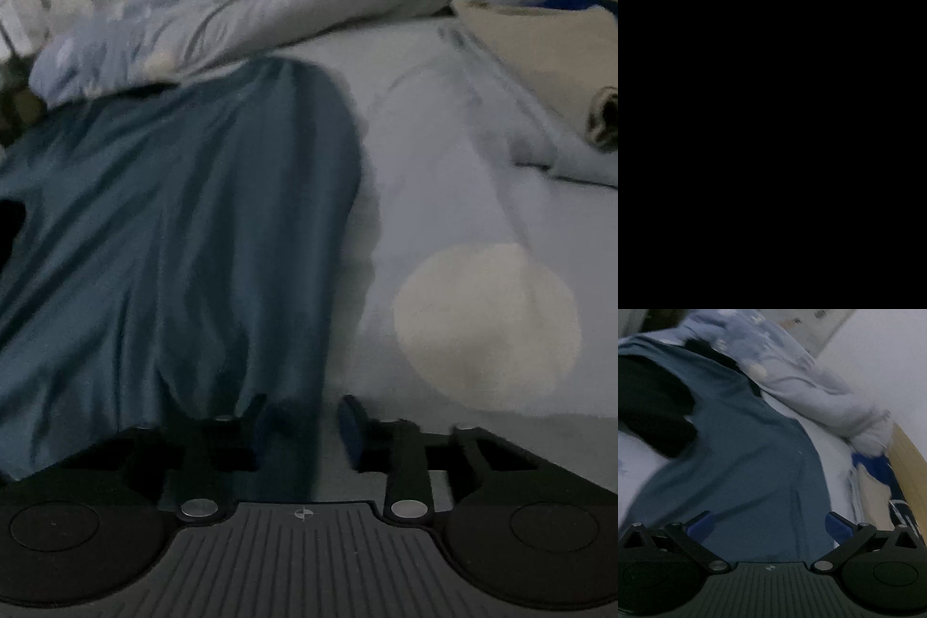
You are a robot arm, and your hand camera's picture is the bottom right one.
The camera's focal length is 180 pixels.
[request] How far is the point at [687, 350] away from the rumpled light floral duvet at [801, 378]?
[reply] Approx. 53.6 cm.
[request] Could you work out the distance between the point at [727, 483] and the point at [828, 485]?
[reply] Approx. 37.7 cm.
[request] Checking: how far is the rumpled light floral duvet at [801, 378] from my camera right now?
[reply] Approx. 75.1 cm.
